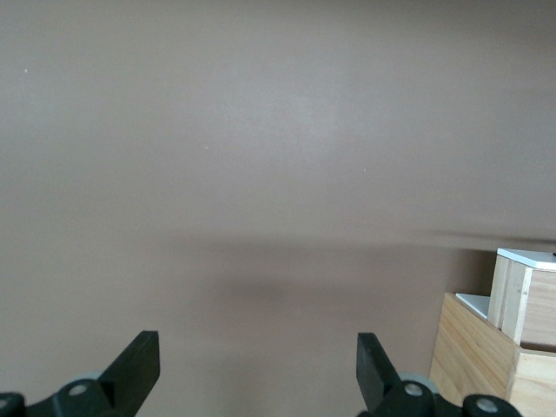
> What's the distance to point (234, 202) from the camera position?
59.9 cm
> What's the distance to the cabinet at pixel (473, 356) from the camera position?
49.4 cm
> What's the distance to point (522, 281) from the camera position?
42.6 cm
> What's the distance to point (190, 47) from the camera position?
56.3 cm
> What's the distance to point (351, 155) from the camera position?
58.1 cm
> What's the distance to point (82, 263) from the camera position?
62.1 cm
